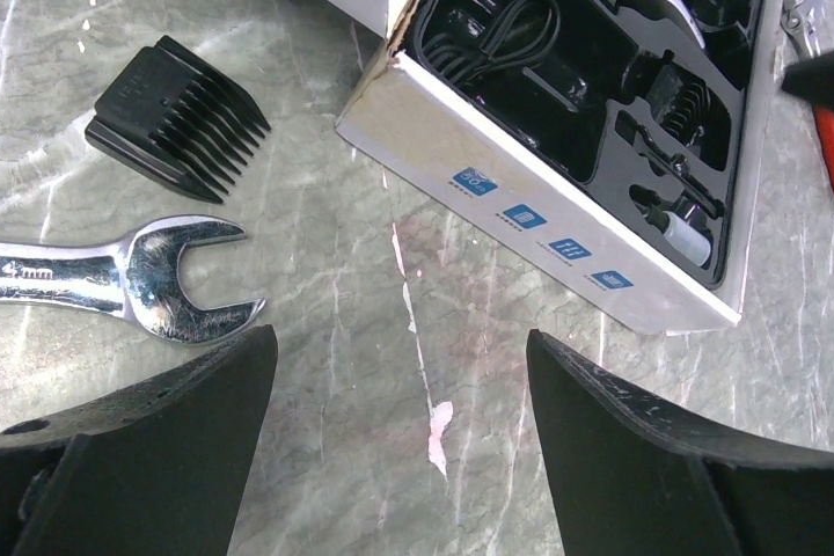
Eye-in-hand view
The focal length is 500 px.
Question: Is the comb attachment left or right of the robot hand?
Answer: left

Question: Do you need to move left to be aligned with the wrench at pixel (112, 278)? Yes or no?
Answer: yes

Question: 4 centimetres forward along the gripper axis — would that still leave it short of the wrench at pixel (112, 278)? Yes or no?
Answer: no

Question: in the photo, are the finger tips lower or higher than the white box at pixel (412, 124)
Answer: lower

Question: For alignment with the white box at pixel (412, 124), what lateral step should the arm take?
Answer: right 0.2 centimetres

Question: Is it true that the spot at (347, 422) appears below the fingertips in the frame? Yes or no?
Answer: yes

